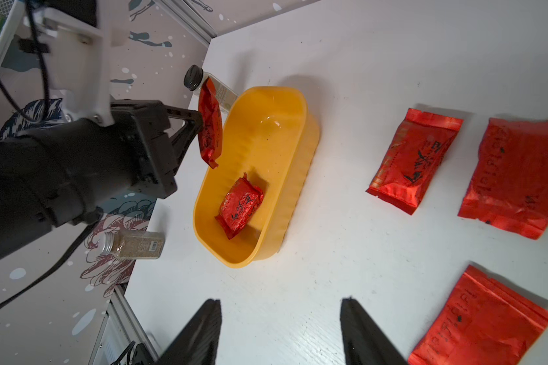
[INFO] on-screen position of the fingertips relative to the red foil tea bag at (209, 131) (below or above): Below
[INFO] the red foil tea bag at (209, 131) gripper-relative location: 8 cm left, 2 cm up, 20 cm forward
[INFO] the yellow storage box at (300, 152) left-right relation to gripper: Right
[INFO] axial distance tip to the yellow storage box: 22 cm
